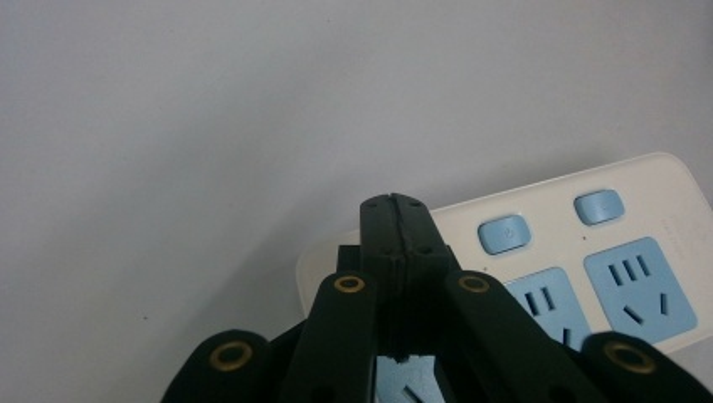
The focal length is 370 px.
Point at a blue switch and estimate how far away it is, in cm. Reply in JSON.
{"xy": [503, 232], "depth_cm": 13.3}
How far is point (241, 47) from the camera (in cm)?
17.5
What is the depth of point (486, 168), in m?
0.17
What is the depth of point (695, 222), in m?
0.14
